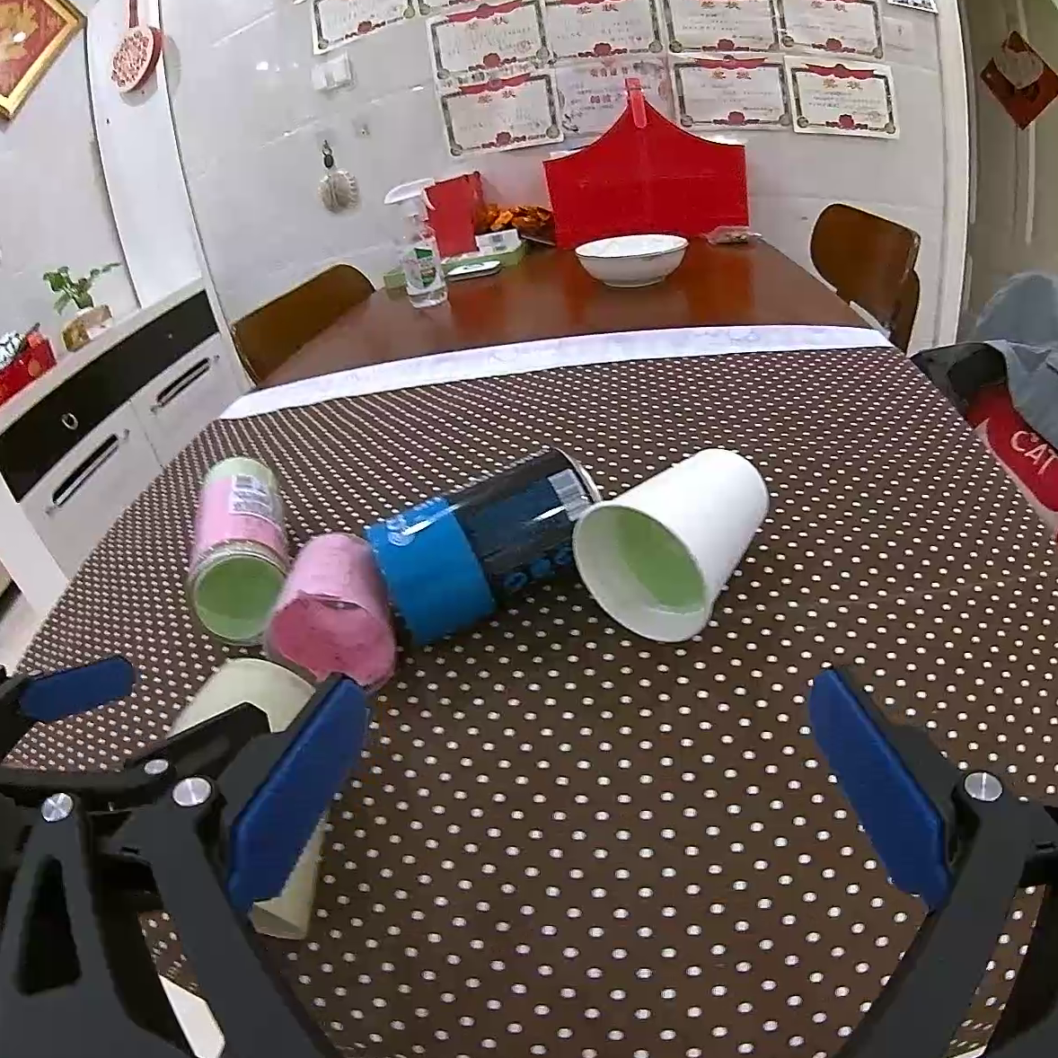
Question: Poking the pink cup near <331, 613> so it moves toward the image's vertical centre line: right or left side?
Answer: left

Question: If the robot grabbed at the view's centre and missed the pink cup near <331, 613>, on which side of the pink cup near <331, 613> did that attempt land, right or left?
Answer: right

